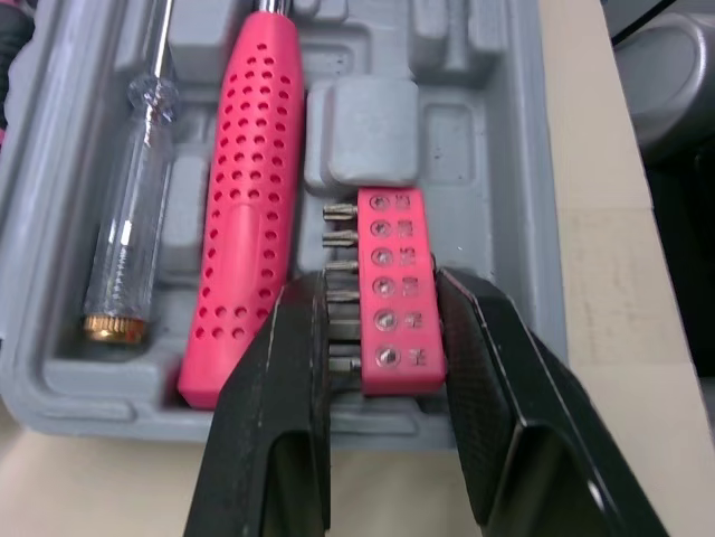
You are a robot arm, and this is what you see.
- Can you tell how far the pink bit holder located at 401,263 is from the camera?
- roughly 10 centimeters
